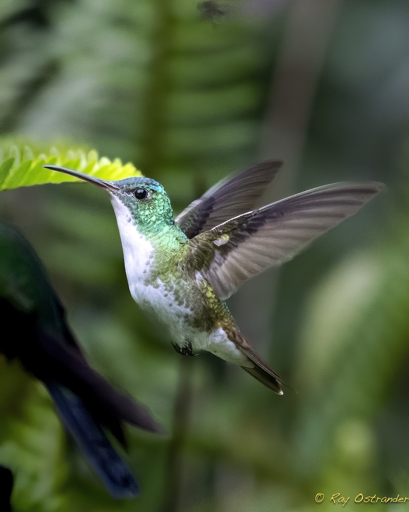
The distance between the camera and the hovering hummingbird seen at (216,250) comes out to 27cm.
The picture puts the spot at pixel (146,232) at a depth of 25cm.
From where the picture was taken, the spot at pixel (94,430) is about 25cm away.
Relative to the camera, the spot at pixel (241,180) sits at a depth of 28cm.
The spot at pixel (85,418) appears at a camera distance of 25cm.
